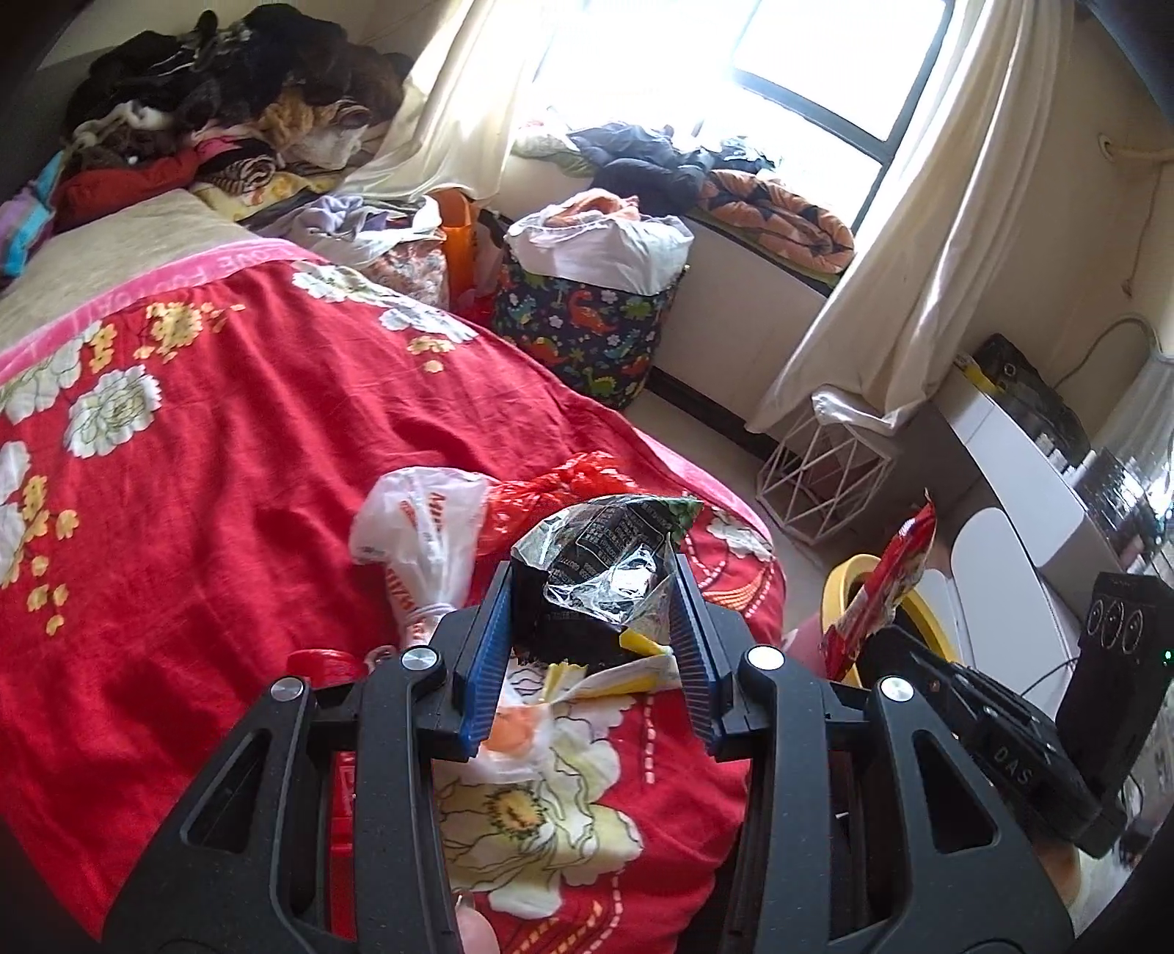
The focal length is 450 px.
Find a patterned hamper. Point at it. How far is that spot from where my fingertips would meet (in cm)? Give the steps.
Where the fingertips would meet: pixel (585, 585), depth ≈ 13.1 cm
Patterned hamper: pixel (596, 336), depth ≈ 115.9 cm
Ahead = object depth − fingertip depth = 115.9 − 13.1 = 102.8 cm
Right of the fingertips ≈ 2.8 cm
Down from the fingertips ≈ -38.0 cm
Total distance = √(ahead² + right² + down²) = √(102.8² + 2.8² + (-38.0)²) = 109.6 cm
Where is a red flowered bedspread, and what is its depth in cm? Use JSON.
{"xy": [197, 435], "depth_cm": 23.7}
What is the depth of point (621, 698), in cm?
23.1
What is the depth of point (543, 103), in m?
1.461
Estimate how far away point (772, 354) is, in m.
1.396
